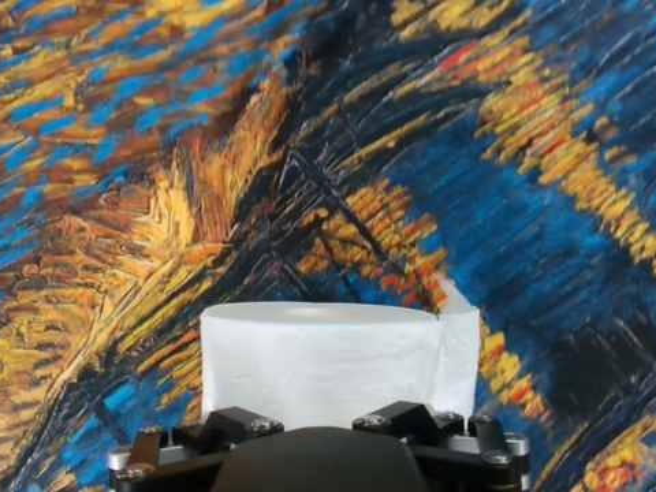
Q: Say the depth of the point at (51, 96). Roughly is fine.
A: About 39 cm.
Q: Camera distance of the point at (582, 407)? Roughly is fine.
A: About 37 cm.
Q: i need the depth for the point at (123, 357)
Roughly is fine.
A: About 38 cm.
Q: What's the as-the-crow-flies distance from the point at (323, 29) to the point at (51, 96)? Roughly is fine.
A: About 17 cm.
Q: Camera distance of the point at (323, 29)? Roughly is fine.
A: About 37 cm.
